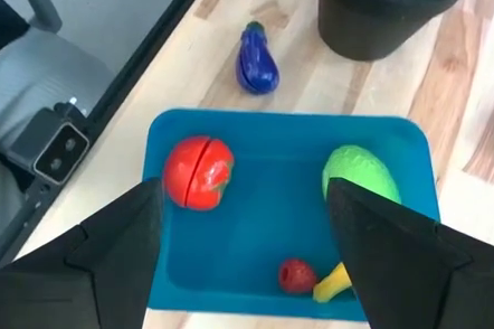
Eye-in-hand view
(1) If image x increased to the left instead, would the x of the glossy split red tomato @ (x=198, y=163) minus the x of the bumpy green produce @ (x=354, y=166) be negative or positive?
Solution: Positive.
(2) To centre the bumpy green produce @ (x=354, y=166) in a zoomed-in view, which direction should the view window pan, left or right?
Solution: Right.
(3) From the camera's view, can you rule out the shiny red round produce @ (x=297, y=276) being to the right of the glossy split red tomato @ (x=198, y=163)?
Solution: No.
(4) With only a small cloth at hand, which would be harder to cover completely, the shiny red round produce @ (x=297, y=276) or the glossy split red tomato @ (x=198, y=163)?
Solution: The glossy split red tomato.
